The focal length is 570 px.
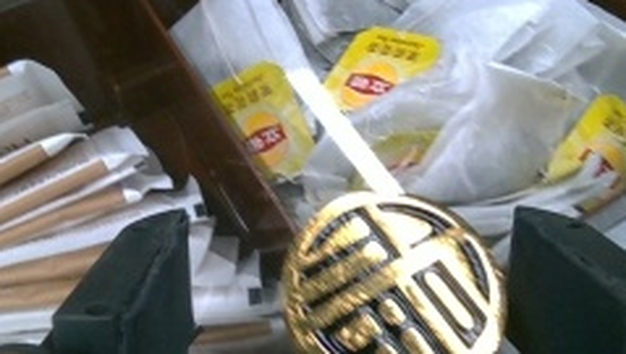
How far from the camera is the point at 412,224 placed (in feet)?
0.292

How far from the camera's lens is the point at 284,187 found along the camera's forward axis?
15.7cm

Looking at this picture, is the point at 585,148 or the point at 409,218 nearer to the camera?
the point at 409,218

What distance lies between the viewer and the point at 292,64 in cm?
16.2

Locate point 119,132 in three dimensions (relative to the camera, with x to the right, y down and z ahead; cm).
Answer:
(-6.1, -1.4, 17.9)

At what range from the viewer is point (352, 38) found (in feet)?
0.569

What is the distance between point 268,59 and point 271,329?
0.268 ft

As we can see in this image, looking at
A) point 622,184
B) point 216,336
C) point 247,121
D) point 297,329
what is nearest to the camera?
point 297,329

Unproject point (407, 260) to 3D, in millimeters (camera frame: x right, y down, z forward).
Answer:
(14, 13, 86)

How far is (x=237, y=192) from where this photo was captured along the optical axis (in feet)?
0.494

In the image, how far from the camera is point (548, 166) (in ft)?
0.514

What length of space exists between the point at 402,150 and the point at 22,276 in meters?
0.093

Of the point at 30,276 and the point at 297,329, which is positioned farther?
the point at 30,276

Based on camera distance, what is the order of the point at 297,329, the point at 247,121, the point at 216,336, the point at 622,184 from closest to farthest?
the point at 297,329, the point at 216,336, the point at 622,184, the point at 247,121

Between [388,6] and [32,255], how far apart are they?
125 mm

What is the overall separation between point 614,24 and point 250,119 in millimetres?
108

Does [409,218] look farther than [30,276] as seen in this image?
No

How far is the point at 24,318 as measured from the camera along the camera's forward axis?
11.5 cm

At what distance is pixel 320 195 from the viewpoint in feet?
0.458

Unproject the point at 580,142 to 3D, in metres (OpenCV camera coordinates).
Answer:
(0.076, -0.010, 0.165)

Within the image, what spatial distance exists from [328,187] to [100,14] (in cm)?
8.6

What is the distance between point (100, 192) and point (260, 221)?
0.141 ft

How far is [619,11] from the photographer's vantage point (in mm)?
173
